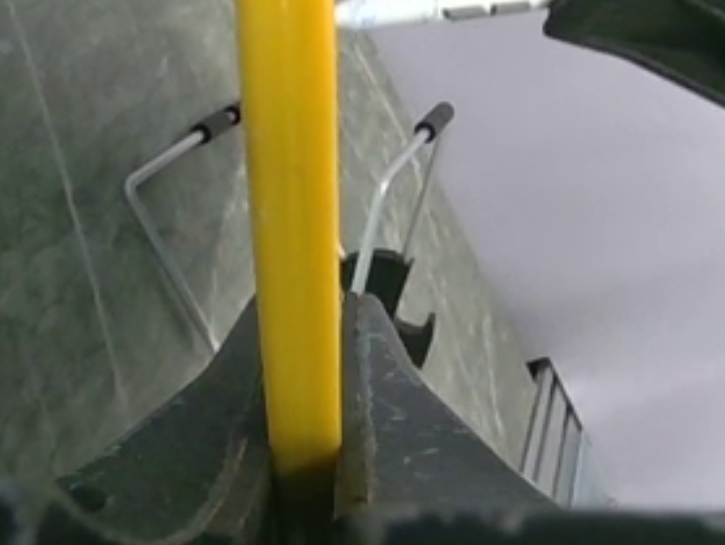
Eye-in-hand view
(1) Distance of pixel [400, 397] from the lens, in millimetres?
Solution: Maybe 101 millimetres.
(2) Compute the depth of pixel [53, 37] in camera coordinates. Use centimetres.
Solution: The depth is 40.1 centimetres.
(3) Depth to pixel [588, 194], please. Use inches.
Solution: I'd estimate 31.3 inches.
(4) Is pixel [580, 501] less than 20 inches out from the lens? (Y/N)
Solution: N.
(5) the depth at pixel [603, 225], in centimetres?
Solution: Its depth is about 80.4 centimetres.
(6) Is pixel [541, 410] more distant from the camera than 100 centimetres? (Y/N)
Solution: N.
